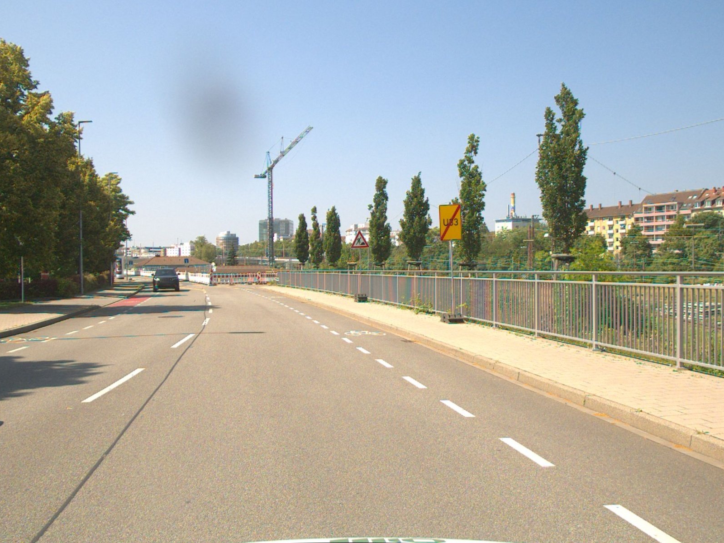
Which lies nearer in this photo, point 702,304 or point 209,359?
point 702,304

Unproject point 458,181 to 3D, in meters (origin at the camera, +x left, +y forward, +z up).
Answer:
(-3.15, 24.03, 2.81)

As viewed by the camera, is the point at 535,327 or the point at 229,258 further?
the point at 229,258

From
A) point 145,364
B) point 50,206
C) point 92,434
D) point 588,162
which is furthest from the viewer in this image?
point 50,206

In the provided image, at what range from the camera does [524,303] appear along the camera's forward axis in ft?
52.5

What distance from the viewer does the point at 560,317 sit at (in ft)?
46.7

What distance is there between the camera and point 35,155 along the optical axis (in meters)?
27.1

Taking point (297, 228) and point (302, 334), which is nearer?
point (302, 334)

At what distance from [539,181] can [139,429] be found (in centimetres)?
1269

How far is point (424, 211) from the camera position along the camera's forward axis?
31.0 metres

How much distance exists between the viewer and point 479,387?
9.69 m

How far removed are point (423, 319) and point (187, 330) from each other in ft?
20.3

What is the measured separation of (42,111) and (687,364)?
2360cm

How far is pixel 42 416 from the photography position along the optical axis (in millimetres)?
7727

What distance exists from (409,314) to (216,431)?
1592 cm

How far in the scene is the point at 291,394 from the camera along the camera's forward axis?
894 centimetres

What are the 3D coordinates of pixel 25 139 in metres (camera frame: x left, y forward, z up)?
(12.14, 26.12, 4.54)

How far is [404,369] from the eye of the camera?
11.2 m

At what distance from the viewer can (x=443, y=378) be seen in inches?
410

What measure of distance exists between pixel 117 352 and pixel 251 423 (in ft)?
24.7

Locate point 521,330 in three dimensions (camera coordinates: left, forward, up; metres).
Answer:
(-3.76, 17.37, -1.32)

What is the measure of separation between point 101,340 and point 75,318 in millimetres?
9243

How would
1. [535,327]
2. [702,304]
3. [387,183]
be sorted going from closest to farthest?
1. [702,304]
2. [535,327]
3. [387,183]
